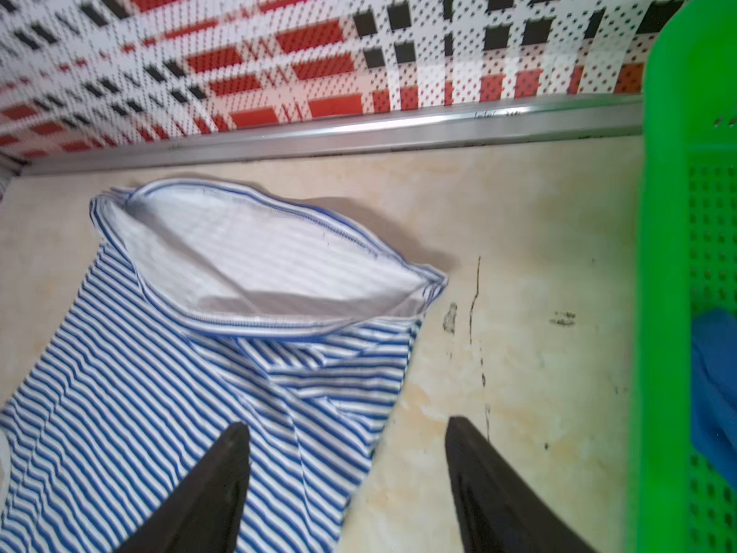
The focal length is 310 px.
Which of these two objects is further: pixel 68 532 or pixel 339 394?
pixel 68 532

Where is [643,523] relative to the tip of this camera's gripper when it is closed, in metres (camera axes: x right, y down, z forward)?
(0.106, 0.035, 0.026)

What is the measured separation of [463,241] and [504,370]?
0.10 metres

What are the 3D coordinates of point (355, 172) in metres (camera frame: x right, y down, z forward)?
(-0.013, -0.097, 0.307)

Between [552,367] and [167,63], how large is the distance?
0.46 metres

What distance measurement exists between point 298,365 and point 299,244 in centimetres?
10.8

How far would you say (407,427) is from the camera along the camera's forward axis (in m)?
0.23

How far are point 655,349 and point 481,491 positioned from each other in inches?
4.14

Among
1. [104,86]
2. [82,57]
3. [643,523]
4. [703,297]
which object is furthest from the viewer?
[104,86]

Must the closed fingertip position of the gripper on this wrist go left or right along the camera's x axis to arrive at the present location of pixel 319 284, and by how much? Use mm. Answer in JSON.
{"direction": "left", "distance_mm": 38}

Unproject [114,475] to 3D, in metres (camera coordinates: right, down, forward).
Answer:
(-0.245, 0.179, 0.285)

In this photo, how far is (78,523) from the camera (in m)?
0.28

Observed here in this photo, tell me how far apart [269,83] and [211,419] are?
1.099ft

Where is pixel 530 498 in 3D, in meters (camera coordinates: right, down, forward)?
(0.034, 0.044, 0.068)

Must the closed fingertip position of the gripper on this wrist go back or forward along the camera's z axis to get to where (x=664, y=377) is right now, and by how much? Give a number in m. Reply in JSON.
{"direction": "forward", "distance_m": 0.033}

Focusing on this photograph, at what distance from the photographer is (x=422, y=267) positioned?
10.37 inches

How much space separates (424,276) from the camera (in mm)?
260

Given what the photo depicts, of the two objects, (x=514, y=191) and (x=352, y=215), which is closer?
(x=514, y=191)

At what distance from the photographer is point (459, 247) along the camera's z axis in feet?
0.85

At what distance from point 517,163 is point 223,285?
29.3 centimetres

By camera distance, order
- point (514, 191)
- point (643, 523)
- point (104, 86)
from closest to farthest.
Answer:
point (643, 523) → point (514, 191) → point (104, 86)

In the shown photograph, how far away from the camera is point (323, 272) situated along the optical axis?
0.936 ft

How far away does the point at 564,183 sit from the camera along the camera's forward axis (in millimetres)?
252

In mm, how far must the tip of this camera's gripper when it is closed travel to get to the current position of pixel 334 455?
167

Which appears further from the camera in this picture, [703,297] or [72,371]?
[72,371]

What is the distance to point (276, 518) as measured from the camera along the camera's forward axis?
0.24 m

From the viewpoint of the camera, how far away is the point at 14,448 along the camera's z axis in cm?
32.6
